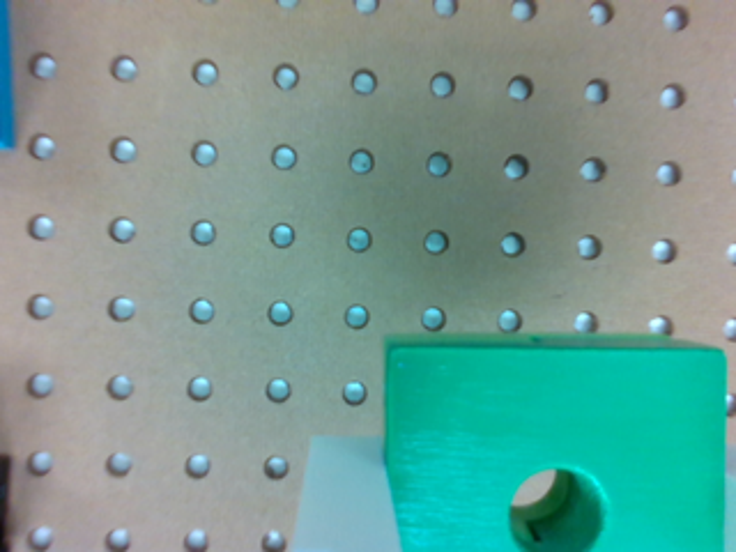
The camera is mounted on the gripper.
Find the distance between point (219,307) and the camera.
roughly 0.230 meters

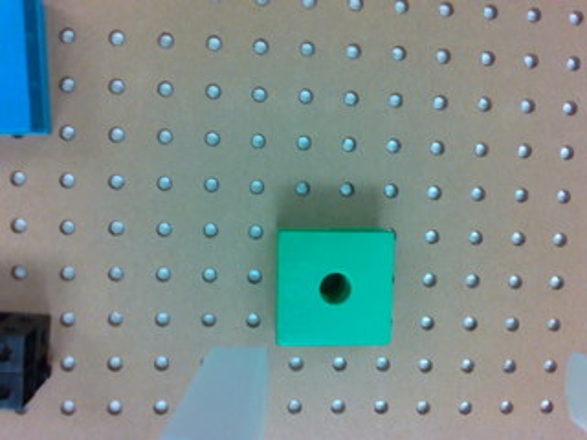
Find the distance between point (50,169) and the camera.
roughly 0.303 meters

